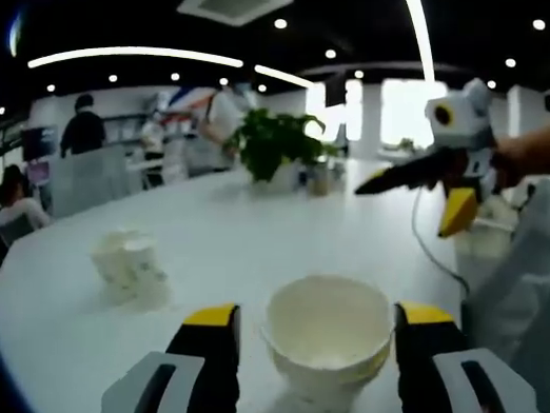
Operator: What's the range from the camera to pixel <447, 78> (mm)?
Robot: 3398
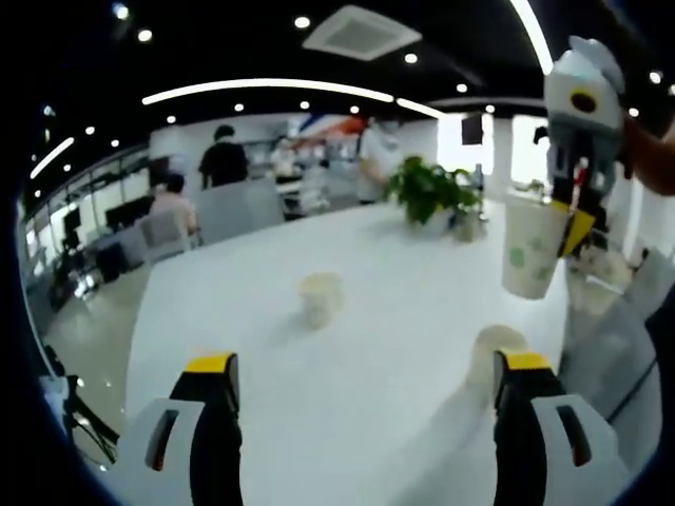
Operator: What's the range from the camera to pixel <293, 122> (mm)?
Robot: 4497
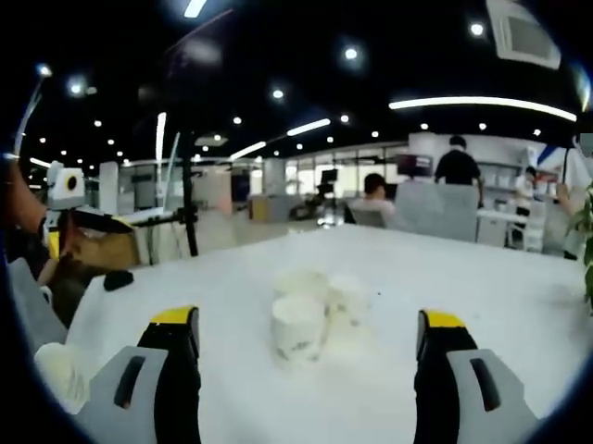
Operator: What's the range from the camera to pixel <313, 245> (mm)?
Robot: 699
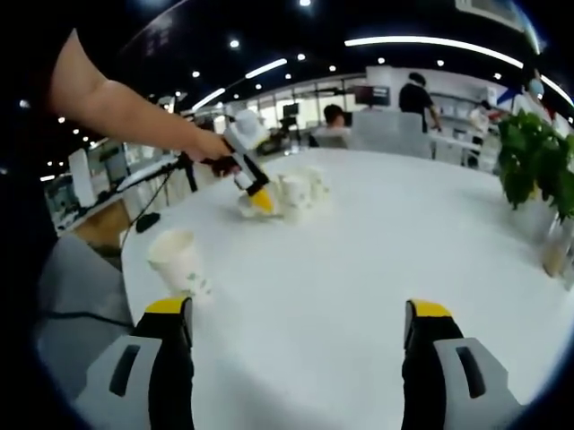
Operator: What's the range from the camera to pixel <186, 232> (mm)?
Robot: 210
